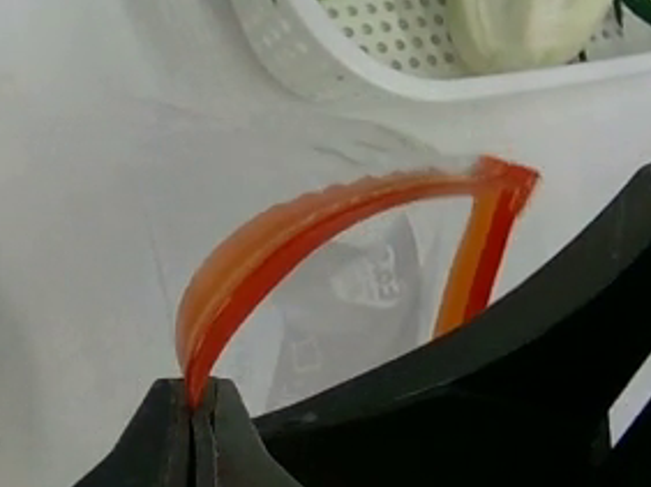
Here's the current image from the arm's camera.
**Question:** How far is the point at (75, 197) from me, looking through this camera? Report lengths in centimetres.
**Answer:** 38.8

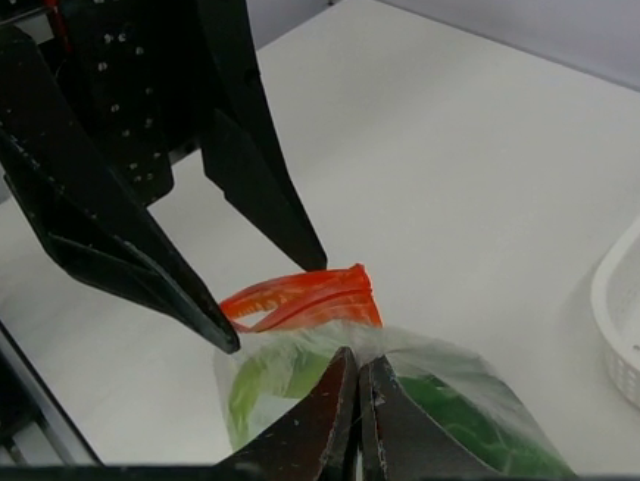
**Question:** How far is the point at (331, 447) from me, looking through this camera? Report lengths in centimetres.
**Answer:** 8.2

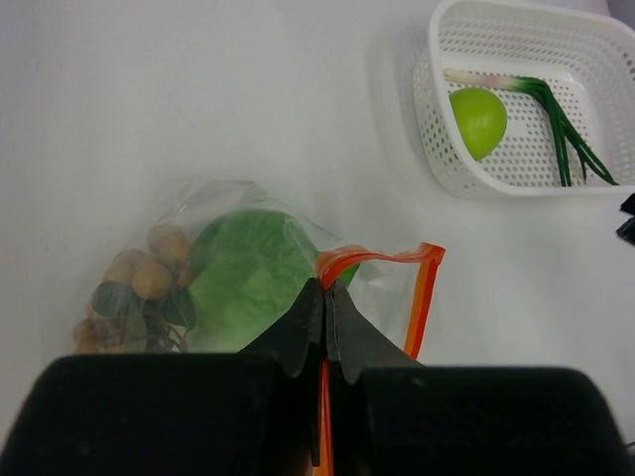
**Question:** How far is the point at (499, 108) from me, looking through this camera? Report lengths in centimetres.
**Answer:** 41.1

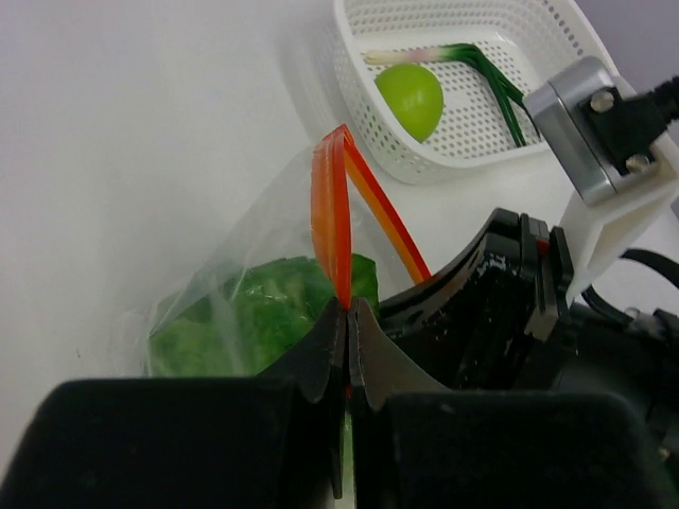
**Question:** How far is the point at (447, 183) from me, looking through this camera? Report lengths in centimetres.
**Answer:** 47.0

